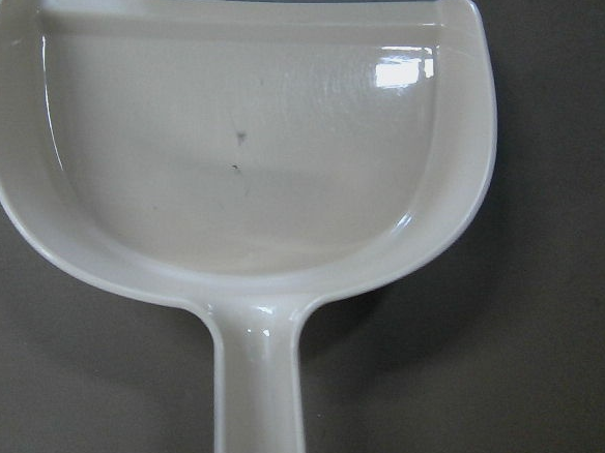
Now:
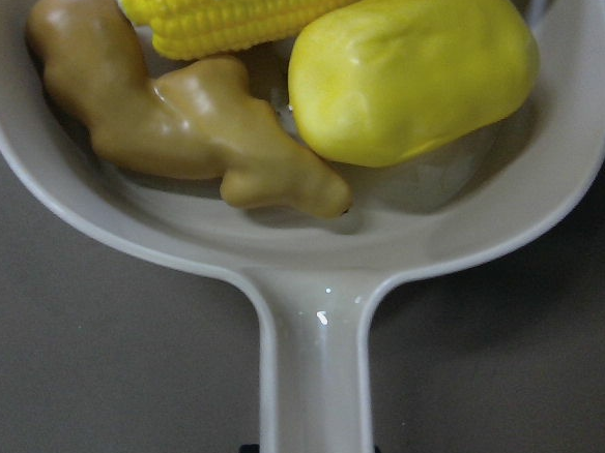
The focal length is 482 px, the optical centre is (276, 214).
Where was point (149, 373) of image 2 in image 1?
[87, 381]
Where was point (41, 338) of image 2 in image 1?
out of view
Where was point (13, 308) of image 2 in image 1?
out of view
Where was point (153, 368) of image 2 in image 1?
[90, 377]
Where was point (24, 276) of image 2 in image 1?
out of view
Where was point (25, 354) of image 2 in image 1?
out of view
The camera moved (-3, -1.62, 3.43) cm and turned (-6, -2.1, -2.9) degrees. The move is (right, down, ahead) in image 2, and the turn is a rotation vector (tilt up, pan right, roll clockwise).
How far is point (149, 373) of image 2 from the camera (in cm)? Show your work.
Same point in image 1: (87, 381)
Lens distortion: small
Without the rotation = (87, 381) rotated by (6, 2.1, 2.9) degrees = (106, 316)
Parallax in y = 316 - 373 = -57 px
Pixels from centre = 316 - 214 = 102 px
Depth = (focal length * move down - pixels from centre * move ahead) / parallax = (482 * (-1.62) - 102 * 3.43) / (-57) = (-780.84 - 349.86) / (-57) = -1130.7 / (-57) = 19.8 cm
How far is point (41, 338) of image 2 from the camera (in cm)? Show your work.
Same point in image 1: out of view, so can't triangulate
Depth by eye ~ 19.5 cm
